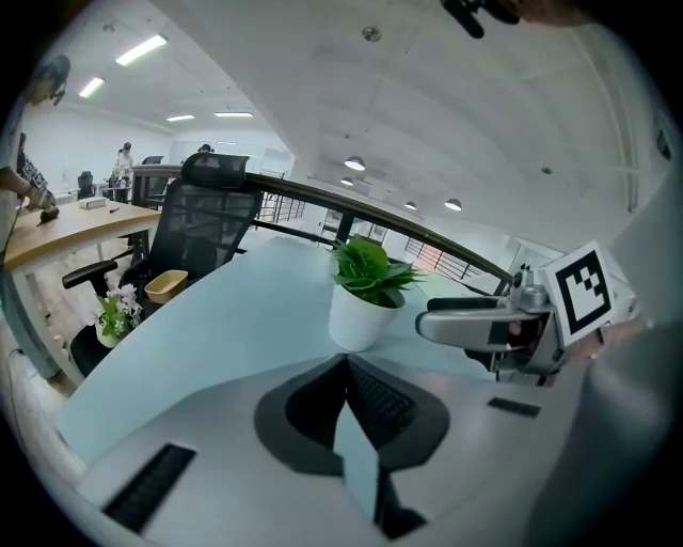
1. What depth would a depth sensor at the camera report for the surface at <282, 290>? I need it in meters. Just the number.
0.34
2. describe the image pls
A fisheye wrist view of an office with a gripper in front, a leafy plant in a white container on a pale table, a black mesh chair, a second gripper with a square marker, and people in the background.
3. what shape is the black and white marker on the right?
square
4. What distance separates the surface at <460, 359> from the camera? I need it in meters. Just the number.
0.28
5. How far back from the surface at <245, 227> is the surface at <367, 130> along the optical axis? I need it in meters. Just the number.
2.82
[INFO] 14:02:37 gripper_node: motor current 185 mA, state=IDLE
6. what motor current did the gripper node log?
185 mA
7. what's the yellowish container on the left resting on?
It looks to be on the seat of the black office chair.
8. Give me the range from the camera to the pot seen at <361, 316>. I need it in meters. Just the number.
0.19
